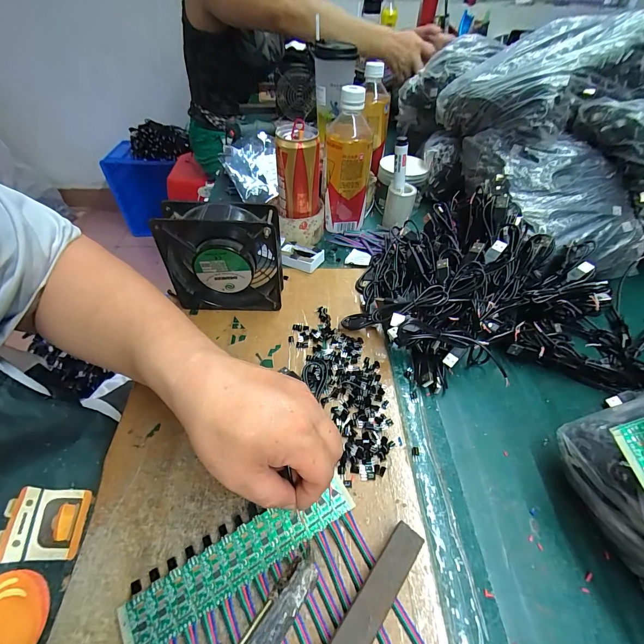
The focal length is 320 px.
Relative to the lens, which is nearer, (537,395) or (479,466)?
(479,466)

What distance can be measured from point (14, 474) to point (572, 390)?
0.479 m

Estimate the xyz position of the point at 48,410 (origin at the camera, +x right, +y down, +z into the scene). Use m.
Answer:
(-0.199, 0.064, 0.234)

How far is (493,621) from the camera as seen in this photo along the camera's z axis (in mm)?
214

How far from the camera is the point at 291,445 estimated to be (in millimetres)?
198

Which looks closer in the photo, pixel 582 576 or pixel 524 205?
pixel 582 576

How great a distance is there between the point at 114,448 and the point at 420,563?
0.866 feet

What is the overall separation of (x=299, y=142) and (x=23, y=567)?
0.439 m

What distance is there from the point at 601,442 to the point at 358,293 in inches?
10.72

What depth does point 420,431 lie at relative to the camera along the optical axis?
0.300m

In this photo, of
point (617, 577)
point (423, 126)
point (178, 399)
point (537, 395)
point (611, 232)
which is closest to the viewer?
point (178, 399)

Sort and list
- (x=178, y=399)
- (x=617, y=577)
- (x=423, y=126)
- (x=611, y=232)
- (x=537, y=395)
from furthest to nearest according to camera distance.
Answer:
(x=423, y=126), (x=611, y=232), (x=537, y=395), (x=617, y=577), (x=178, y=399)

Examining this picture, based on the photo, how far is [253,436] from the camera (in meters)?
0.195

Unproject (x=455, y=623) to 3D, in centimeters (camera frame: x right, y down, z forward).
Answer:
(8.8, 19.9, 21.3)

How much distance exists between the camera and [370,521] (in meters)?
0.247

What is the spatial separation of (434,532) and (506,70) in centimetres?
60.5

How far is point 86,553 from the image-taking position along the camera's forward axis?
0.755ft

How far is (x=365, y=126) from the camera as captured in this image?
43.0 cm

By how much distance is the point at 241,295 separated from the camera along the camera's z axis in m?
0.391

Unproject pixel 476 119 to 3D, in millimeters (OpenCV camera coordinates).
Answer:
(228, -299, 475)

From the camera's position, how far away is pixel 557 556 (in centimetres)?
23.9

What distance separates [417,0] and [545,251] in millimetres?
1731

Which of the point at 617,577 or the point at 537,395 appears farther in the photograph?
the point at 537,395
